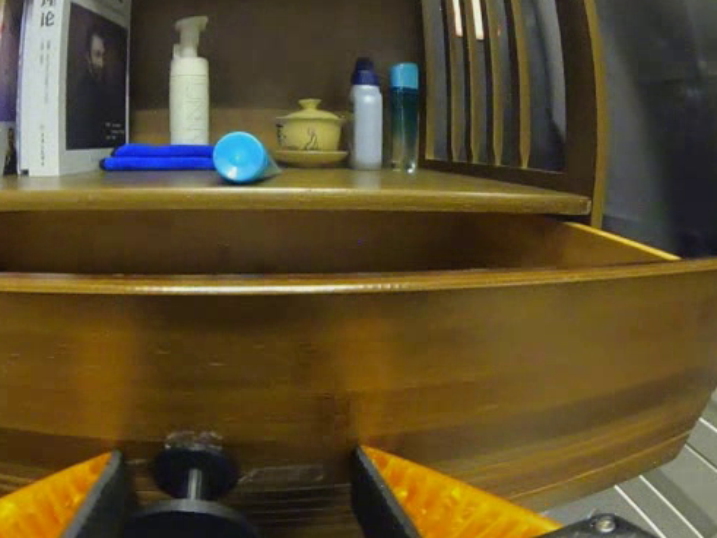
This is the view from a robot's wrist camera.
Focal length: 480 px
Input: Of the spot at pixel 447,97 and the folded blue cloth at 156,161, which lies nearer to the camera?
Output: the folded blue cloth at 156,161
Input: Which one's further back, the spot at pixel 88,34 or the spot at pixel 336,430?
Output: the spot at pixel 88,34
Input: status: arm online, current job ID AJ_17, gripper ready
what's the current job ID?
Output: The current job ID is AJ_17.
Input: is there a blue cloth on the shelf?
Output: Yes, there's a blue cloth on the shelf.
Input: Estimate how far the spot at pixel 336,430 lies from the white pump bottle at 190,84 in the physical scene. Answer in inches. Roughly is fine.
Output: approx. 18 inches
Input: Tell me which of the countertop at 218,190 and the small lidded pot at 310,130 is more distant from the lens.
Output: the small lidded pot
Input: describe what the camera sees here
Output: A gripper with orange fingers is in front of a wooden drawer, with books, bottles, a blue cloth and a yellow lidded cup on the shelf above it.
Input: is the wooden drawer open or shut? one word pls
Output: Open
